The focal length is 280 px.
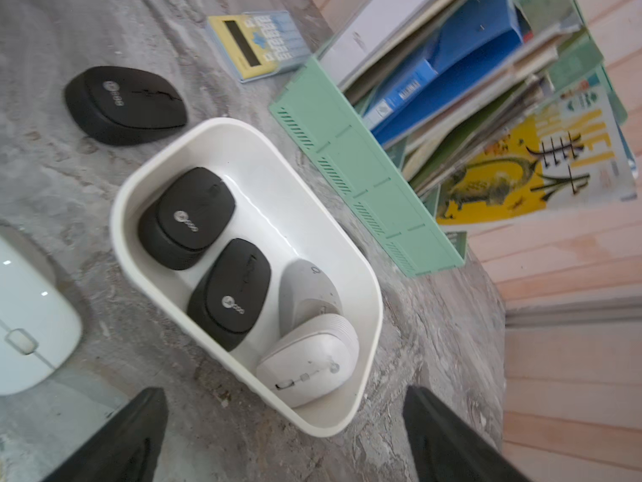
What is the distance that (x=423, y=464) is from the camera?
89 millimetres

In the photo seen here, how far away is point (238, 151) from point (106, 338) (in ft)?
0.592

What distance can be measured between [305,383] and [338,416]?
36 mm

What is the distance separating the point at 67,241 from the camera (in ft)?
0.617

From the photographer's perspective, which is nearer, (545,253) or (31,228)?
(31,228)

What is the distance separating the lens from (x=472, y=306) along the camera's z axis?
0.625 metres

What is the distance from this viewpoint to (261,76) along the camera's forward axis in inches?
14.60

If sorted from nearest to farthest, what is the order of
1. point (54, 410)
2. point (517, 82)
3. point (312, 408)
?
point (54, 410) → point (312, 408) → point (517, 82)

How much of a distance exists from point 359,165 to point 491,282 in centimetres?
53.6

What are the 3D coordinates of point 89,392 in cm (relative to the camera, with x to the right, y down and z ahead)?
(-15.8, 9.7, 17.7)

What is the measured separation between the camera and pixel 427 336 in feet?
1.565

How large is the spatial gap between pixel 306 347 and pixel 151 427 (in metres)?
0.174

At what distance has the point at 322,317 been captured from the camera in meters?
0.265

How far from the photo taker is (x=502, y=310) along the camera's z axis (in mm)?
737

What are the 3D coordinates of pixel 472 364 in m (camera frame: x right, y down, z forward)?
(0.271, 0.210, 0.555)

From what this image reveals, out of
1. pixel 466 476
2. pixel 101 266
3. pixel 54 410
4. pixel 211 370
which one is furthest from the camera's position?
pixel 211 370

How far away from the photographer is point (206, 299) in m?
0.218

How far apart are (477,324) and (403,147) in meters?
0.405

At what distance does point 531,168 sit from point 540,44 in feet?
0.529

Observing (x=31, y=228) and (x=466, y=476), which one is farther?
(x=31, y=228)

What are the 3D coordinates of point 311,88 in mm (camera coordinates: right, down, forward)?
(-14, -171, 342)

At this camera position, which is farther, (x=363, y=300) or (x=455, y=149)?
(x=455, y=149)

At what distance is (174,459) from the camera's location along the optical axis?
20.0cm
